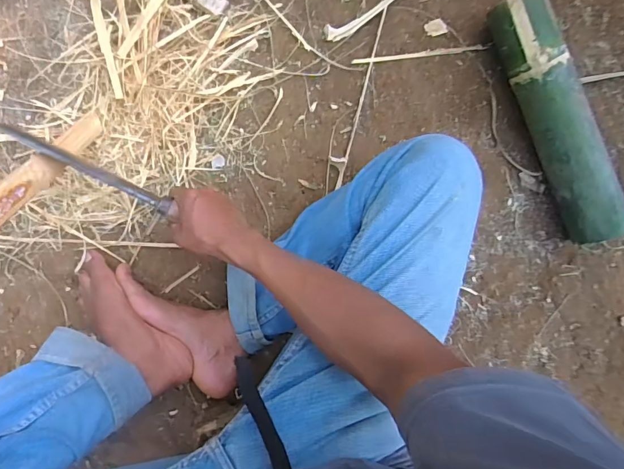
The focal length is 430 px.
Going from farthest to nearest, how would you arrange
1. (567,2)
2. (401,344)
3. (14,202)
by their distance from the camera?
(567,2)
(14,202)
(401,344)

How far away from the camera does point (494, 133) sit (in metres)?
0.724

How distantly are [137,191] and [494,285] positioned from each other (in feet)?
1.821

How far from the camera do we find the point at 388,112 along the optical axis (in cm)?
68.5

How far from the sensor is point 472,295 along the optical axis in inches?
27.66

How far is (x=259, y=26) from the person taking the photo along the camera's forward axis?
2.105 feet

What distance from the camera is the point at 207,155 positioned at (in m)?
0.631

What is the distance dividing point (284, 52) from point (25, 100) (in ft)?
1.297

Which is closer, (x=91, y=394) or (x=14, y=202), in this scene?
(x=14, y=202)

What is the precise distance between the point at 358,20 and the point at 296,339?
1.627ft

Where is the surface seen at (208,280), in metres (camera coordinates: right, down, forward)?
(-0.161, 0.071, 0.640)

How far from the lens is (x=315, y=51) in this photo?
0.656m

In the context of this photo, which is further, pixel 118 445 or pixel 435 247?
pixel 118 445

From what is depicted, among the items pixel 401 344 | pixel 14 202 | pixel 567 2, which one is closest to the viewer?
pixel 401 344

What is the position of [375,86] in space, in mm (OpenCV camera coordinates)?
(96, -232, 680)

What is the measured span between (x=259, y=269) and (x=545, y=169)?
0.503 m

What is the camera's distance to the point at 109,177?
1.609 feet

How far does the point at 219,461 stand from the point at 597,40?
2.811 ft

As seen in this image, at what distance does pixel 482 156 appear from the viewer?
28.63 inches

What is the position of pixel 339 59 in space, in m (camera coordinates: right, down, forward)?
(0.039, -0.271, 0.664)

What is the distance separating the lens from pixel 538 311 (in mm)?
723

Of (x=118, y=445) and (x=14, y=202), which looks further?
(x=118, y=445)

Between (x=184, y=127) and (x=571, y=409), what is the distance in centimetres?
55.1
